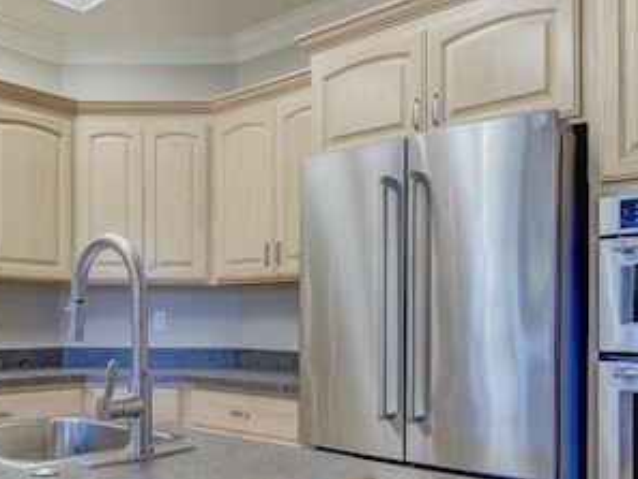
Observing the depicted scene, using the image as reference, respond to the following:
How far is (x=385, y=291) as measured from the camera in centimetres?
242

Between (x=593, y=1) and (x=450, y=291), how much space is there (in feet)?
3.01

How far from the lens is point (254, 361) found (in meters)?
3.78

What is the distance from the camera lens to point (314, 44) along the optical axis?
9.65ft

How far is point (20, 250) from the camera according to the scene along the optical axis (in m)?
3.35

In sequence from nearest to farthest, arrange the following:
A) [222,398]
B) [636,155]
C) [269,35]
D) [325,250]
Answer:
[636,155] → [325,250] → [222,398] → [269,35]

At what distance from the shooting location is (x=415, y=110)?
2614mm

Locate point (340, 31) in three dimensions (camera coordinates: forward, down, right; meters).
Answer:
(2.85, -0.77, 0.06)

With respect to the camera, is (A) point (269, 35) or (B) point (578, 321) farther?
(A) point (269, 35)

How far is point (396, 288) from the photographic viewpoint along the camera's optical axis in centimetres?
240

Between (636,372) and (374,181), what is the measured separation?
3.15 feet

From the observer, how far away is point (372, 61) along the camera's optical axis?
2.74 meters

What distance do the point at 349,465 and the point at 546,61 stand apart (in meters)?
1.55

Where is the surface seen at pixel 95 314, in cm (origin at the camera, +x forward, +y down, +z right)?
(386, 41, -123)

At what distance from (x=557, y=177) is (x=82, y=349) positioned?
267 centimetres

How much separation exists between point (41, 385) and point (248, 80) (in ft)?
6.45

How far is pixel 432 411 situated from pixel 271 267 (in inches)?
50.7

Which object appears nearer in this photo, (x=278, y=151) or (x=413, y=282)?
(x=413, y=282)

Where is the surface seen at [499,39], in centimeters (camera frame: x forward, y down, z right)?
(246, -61, 54)

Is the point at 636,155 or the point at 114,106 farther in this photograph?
the point at 114,106

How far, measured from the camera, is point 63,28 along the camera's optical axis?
3.84m

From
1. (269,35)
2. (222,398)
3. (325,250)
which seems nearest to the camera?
(325,250)

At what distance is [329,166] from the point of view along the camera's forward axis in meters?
2.62
